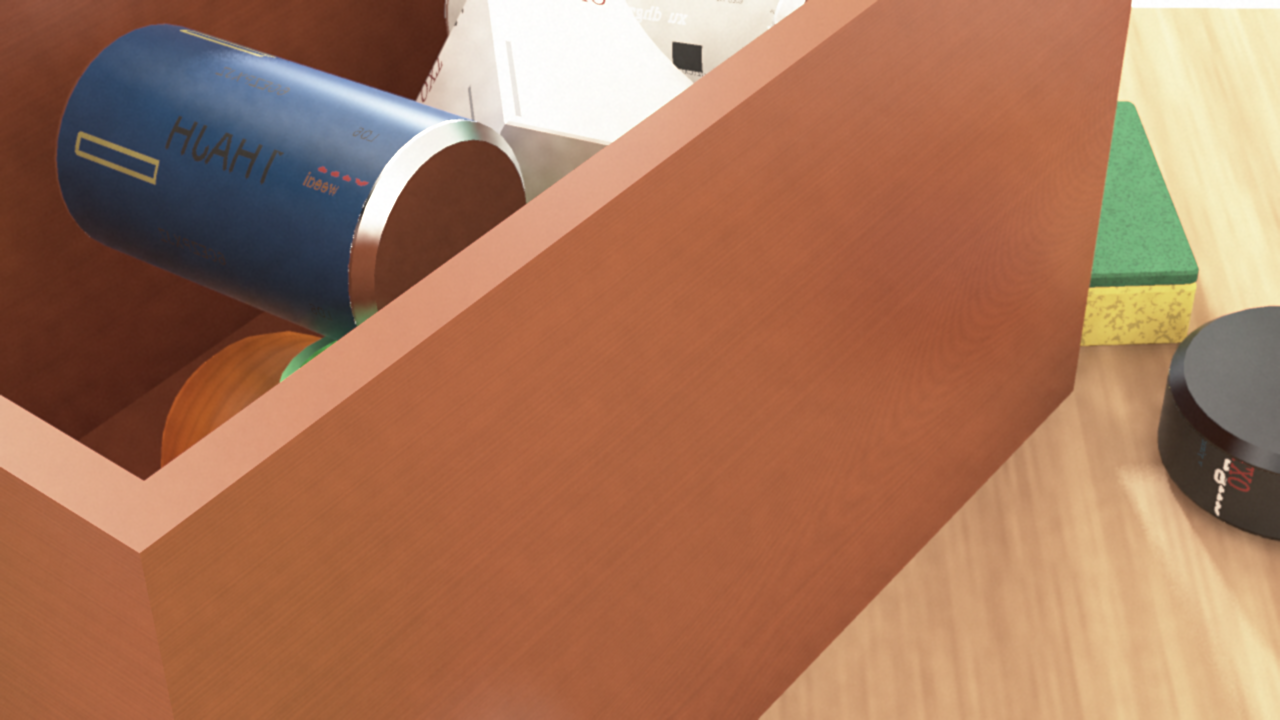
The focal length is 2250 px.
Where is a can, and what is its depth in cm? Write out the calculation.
Position in the image: (273, 176)
Endpoints: (247, 303), (321, 71)
Size in pixels = √((321 − 247)² + (303 − 71)²) = 244 px
Physical size ≈ 6.4 cm
Distance = focal length × physical size ÷ size in pixels = 2250 × 6.4 ÷ 244 = 59.0 cm
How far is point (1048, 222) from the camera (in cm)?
68.1
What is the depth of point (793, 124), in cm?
52.4
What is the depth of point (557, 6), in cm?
65.5
